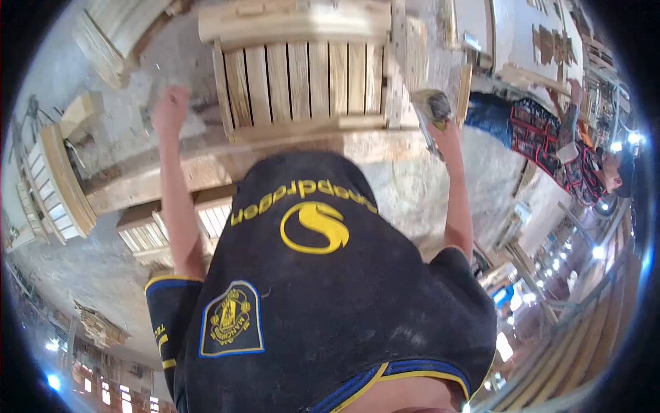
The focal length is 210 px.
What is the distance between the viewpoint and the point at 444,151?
43.6cm

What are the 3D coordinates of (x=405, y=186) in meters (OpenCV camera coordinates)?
(0.713, -0.184, 1.793)

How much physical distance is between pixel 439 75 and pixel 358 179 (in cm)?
49.5

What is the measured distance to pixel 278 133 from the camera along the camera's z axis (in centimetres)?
52.4

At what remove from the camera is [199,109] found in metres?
0.43

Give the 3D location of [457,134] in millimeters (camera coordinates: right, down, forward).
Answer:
(314, -173, 412)

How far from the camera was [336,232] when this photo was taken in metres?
0.23

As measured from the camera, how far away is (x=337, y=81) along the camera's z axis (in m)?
0.47

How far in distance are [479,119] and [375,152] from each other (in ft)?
3.02

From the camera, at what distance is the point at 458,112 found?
0.62 meters

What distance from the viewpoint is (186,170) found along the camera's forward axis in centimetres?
49.5

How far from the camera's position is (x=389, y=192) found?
1794 mm

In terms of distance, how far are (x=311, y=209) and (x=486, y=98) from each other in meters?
1.44

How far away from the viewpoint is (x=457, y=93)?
0.57m

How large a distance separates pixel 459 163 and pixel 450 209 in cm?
11.1

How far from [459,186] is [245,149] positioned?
0.54 metres

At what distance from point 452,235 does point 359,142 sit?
35.3 centimetres

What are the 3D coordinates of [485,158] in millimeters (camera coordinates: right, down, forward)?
(1790, -551, 1824)
